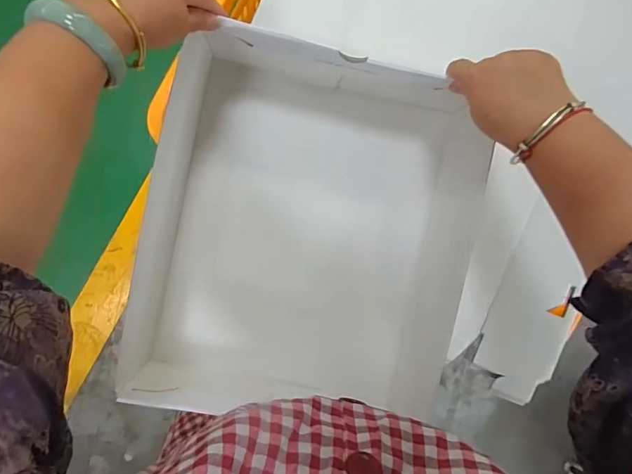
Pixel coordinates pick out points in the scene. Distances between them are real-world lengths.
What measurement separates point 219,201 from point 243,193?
0.030m

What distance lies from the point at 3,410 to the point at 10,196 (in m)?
0.123

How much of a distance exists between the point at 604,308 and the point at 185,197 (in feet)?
1.363

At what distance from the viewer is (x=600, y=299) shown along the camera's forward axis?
1.003 ft

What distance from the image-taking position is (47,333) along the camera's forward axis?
0.757 feet

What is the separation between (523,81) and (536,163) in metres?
0.066

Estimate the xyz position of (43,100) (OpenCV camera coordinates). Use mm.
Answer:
(-161, -81, 249)

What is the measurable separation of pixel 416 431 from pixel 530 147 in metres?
0.235

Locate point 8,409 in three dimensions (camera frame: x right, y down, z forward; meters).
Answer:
(-0.139, 0.078, 0.190)

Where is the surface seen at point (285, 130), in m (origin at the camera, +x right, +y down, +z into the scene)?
(-0.037, -0.125, 0.507)

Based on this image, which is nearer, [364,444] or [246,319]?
[364,444]

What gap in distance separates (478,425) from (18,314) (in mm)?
1462

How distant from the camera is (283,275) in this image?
1.752 ft

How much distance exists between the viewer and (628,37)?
583 mm

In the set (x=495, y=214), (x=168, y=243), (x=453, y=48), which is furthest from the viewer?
(x=453, y=48)

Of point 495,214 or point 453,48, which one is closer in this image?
point 495,214

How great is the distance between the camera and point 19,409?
197 millimetres

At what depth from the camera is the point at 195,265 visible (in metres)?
0.506

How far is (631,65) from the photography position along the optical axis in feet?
1.914

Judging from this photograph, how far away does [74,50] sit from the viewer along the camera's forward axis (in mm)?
267

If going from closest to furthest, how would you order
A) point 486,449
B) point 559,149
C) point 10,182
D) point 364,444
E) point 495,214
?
point 10,182 → point 364,444 → point 559,149 → point 495,214 → point 486,449

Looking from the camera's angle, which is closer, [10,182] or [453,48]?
[10,182]

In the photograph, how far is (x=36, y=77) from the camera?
24.6 cm
